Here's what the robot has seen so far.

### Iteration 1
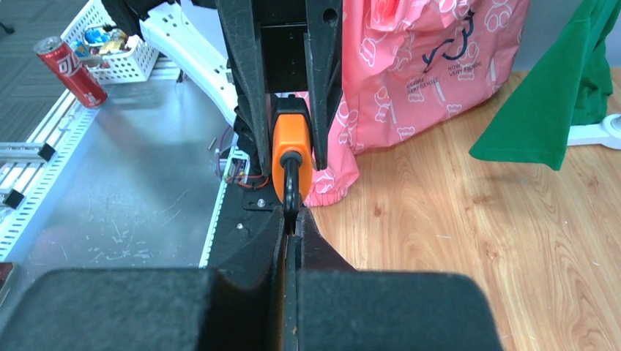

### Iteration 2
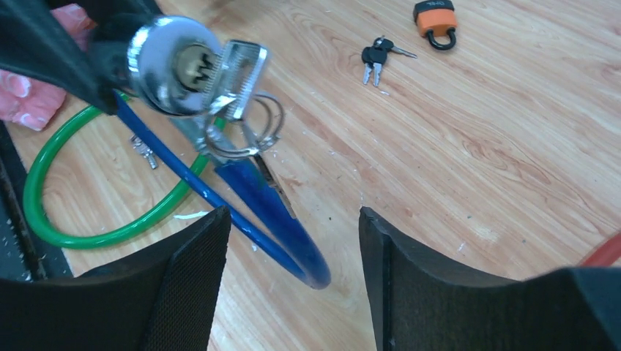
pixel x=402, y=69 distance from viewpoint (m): 0.368
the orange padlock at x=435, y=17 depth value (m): 0.378
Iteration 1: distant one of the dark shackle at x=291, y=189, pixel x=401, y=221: pixel x=401, y=221
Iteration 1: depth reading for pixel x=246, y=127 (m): 0.449
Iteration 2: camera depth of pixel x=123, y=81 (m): 0.094
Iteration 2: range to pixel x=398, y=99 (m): 0.346
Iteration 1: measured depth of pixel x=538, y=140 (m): 0.377
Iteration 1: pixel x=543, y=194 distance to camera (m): 0.501
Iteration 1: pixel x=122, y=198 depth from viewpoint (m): 0.565
